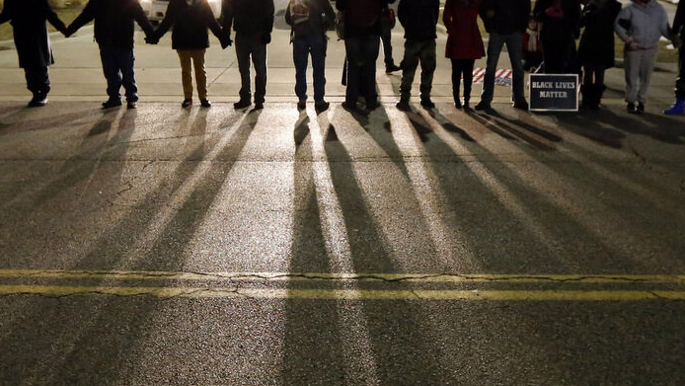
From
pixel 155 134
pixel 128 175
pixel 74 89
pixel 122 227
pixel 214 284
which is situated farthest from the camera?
pixel 74 89

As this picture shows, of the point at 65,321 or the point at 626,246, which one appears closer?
the point at 65,321

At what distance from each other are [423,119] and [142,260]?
4831mm

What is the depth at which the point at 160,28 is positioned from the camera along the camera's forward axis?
9301 mm

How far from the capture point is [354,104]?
9.54 meters

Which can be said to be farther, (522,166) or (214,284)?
(522,166)

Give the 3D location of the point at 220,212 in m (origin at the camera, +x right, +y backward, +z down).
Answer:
(-0.97, -5.67, 0.13)

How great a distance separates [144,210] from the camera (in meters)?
5.71

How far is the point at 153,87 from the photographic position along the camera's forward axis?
1102cm

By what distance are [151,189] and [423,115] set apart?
13.3 ft

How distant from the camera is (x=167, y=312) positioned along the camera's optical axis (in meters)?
4.10

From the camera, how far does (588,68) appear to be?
9.27 metres

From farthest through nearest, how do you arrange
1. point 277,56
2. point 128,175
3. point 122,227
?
point 277,56 → point 128,175 → point 122,227

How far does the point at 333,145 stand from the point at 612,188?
291cm

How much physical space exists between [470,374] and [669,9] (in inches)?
912

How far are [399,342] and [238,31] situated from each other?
658cm

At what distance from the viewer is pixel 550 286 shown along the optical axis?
4.37m

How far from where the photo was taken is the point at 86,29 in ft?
62.3

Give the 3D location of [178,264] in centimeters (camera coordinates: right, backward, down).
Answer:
(-108, -474, 45)

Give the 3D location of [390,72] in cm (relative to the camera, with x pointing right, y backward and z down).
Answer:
(84, -1199, -212)

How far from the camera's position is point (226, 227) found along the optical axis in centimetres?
536

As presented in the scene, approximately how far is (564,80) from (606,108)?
37.7 inches

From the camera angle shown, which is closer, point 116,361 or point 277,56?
point 116,361
